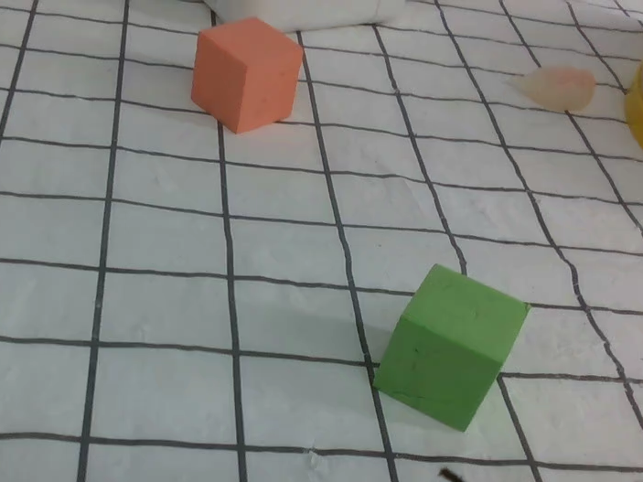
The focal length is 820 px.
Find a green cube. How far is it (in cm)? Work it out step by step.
Location: (449, 346)
Endpoints: (417, 410), (480, 282)
Size in the image = √((480 - 417)² + (410 - 282)²) = 143 px
True size ≈ 4.9 cm
Distance from the camera = focal length · true size / size in the image = 820 · 4.9 / 143 = 28.1 cm
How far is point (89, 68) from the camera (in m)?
0.443
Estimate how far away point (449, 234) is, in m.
0.379
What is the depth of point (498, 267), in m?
0.365
